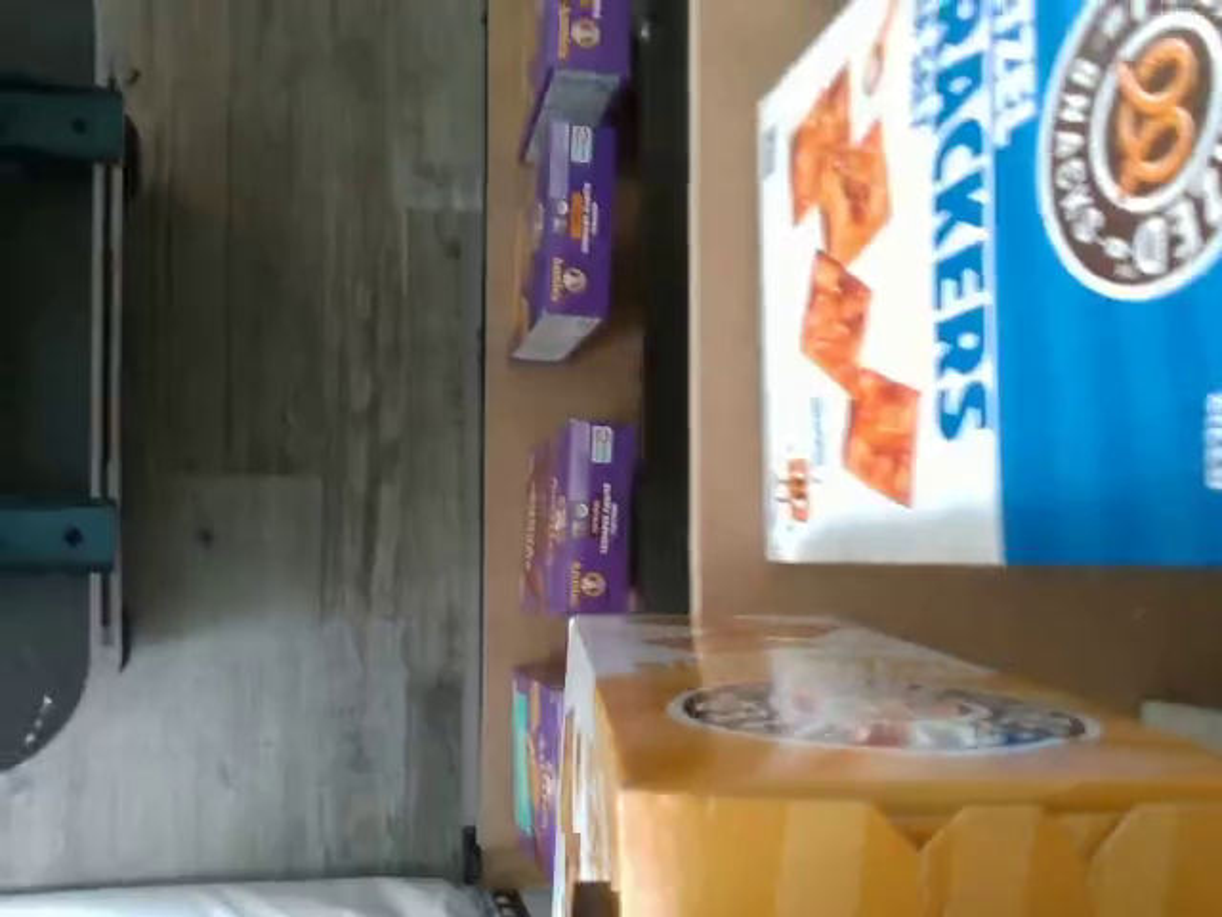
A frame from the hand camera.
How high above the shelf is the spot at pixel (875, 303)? 8.4cm
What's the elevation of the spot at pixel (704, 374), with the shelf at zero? 0.0cm
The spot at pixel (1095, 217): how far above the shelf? 16.3cm
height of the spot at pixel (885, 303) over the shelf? 9.0cm
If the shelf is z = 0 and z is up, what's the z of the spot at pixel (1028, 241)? 14.5cm
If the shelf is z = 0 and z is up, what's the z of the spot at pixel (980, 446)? 12.7cm
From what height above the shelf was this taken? 33.3cm
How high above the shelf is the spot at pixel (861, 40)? 7.6cm
